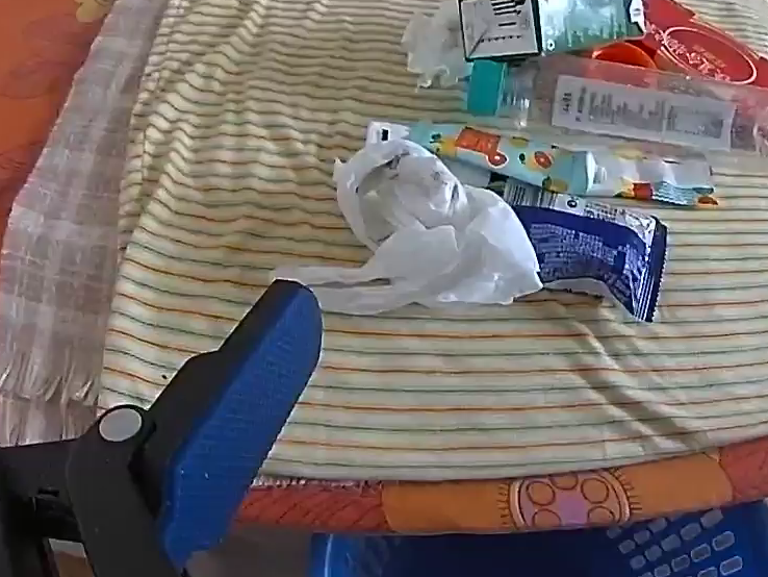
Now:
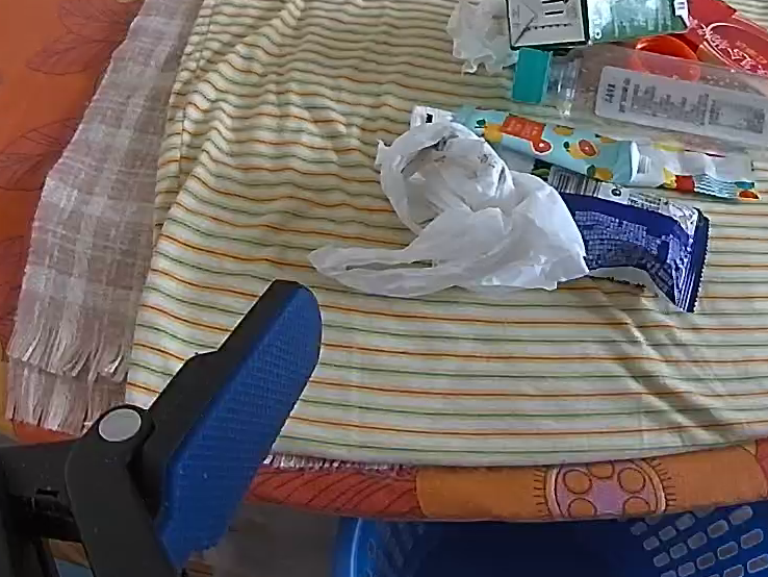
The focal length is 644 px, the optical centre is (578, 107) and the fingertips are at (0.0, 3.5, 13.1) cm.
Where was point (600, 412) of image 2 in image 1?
[562, 424]
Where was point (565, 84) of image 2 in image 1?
[520, 95]
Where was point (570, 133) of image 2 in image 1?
[526, 145]
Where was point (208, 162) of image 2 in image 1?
[169, 184]
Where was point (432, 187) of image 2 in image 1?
[387, 205]
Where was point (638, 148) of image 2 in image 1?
[594, 158]
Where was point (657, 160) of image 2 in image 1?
[613, 170]
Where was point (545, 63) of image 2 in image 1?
[500, 74]
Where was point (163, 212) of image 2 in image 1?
[127, 236]
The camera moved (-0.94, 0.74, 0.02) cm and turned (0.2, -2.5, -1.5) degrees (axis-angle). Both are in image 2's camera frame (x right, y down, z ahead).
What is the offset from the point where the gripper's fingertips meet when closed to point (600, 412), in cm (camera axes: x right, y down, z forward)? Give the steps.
Same point in image 1: (562, 424)
Lens distortion: too large to triangulate
Depth by eye ≈ 26.7 cm
Right of the camera ≈ 1.0 cm
Down from the camera ≈ 13.8 cm
From the fingertips = (right, down, depth) − fingertips = (1.0, 13.8, 26.7) − (0.0, 3.5, 13.1) = (1.0, 10.3, 13.6) cm
If I closed now, would that point be between the fingertips? no
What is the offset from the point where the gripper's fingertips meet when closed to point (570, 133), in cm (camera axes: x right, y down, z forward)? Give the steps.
Same point in image 1: (526, 145)
Lens distortion: small
Without the rotation = (526, 145) rotated by (-0.2, 2.5, 1.5) degrees = (553, 146)
Shift in x = 553 − 570 = -17 px
Pixels from centre = 553 − 578 = -25 px
Depth = (focal length × move right − pixels from centre × move ahead) / shift = (644 × (-0.94) − (-25) × 0.02) / (-17) = (-605.36 − (-0.5)) / (-17) = -604.86 / (-17) = 35.6 cm
Right of the camera = (x − centre x) × depth / focal length = (570 − 578) × 35.6 / 644 = -0.4 cm
Down from the camera = (y − centre y) × depth / focal length = (133 − 107) × 35.6 / 644 = 1.4 cm
From the fingertips = (right, down, depth) − fingertips = (-0.4, 1.4, 35.6) − (0.0, 3.5, 13.1) = (-0.4, -2.1, 22.5) cm
If I closed now, would that point be between the fingertips? no
